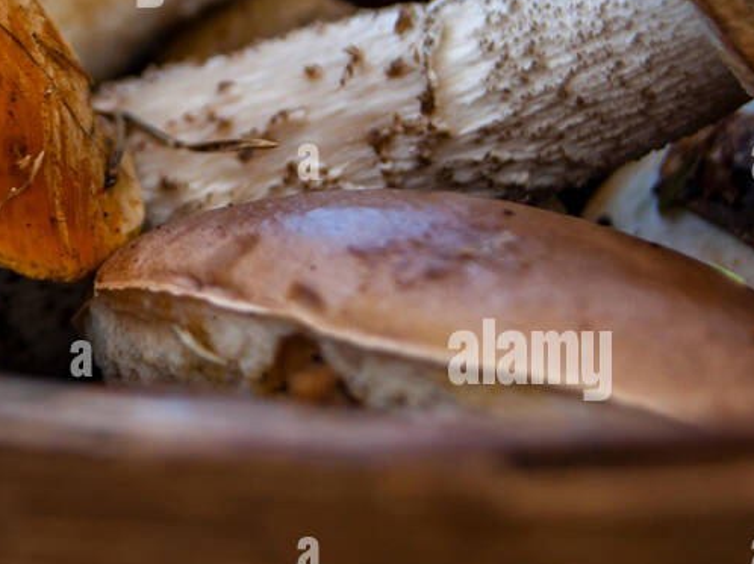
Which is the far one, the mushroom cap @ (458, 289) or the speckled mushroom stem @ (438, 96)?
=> The speckled mushroom stem
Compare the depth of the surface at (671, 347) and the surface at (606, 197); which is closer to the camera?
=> The surface at (671, 347)
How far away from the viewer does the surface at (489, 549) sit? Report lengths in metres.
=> 0.203 m
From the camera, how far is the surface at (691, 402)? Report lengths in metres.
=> 0.238 m
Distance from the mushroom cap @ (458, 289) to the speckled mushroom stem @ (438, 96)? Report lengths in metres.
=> 0.080 m
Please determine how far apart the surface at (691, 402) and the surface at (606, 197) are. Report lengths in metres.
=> 0.097 m
